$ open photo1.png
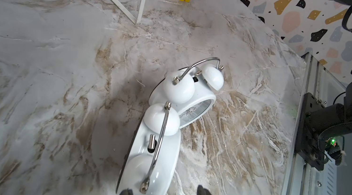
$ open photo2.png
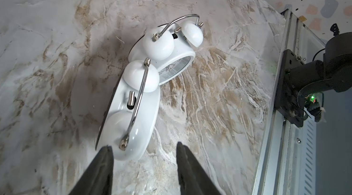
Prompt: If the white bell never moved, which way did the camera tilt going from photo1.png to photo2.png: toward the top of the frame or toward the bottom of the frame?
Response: toward the bottom of the frame

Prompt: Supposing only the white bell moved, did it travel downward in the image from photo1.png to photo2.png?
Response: no

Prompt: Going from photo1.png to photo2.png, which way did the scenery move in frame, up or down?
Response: up

